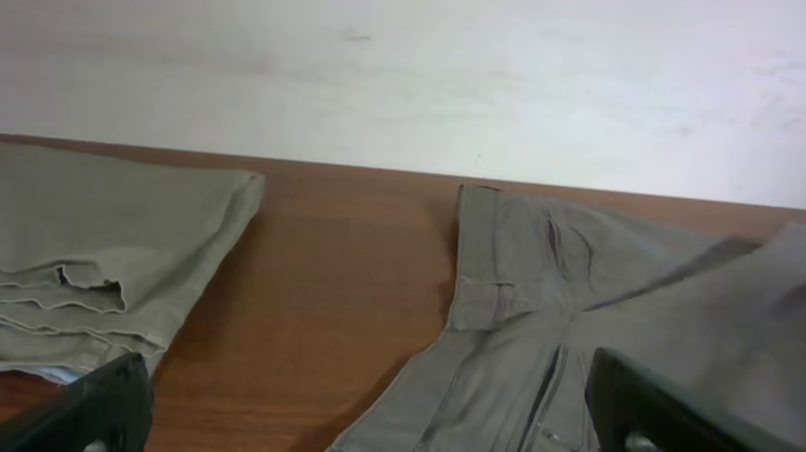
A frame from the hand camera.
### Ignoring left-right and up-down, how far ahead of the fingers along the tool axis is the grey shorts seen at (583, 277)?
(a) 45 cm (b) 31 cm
(b)

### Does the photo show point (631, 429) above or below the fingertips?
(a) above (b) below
(b)

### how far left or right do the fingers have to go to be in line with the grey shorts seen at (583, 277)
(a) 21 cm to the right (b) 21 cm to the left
(a)

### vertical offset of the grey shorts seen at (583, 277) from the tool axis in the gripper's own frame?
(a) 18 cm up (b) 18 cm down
(b)

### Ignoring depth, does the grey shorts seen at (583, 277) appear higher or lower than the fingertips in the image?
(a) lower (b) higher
(b)

